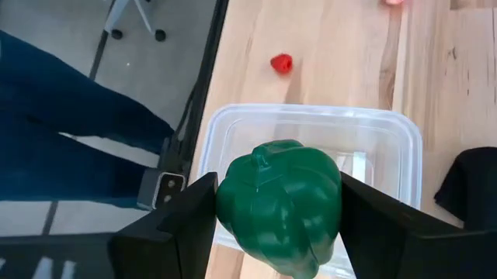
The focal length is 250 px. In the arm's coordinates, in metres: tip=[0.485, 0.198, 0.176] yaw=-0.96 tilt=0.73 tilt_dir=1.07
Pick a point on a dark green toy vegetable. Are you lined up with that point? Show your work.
Dark green toy vegetable: pixel (278, 194)
Spot straight below the gripper: (277, 182)
Gap right in the picture ≈ 0.007 m
Gap up in the picture ≈ -0.007 m
Picture right, in the arm's axes = (cos(yaw), sin(yaw)) = (cos(-0.96), sin(-0.96)) = (0.574, -0.819)
Picture up, in the arm's axes = (-sin(yaw), cos(yaw)) = (0.819, 0.574)
Move = gap right × picture right + gap up × picture up = 0.007 × (0.574, -0.819) + (-0.007) × (0.819, 0.574) = (-0.002, -0.010) m
New position = tip + move = (0.485, 0.198) + (-0.002, -0.010) = (0.483, 0.188) m
Length of the move = √((-0.002)² + (-0.010)²) = 0.010 m
Lined up (within 0.02 m)? 0.010 < 0.02, so yes
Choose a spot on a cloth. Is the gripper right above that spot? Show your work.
Cloth: pixel (467, 194)
Spot straight below the gripper: (277, 182)
Gap right in the picture ≈ 0.118 m
Gap up in the picture ≈ 0.001 m
Picture right, in the arm's axes = (cos(yaw), sin(yaw)) = (cos(-0.96), sin(-0.96)) = (0.574, -0.819)
Picture up, in the arm's axes = (-sin(yaw), cos(yaw)) = (0.819, 0.574)
Move = gap right × picture right + gap up × picture up = 0.118 × (0.574, -0.819) + 0.001 × (0.819, 0.574) = (0.069, -0.096) m
New position = tip + move = (0.485, 0.198) + (0.069, -0.096) = (0.554, 0.102) m
Length of the move = √(0.069² + (-0.096)²) = 0.118 m
Lined up (within 0.02 m)? 0.118 ≥ 0.02, so no
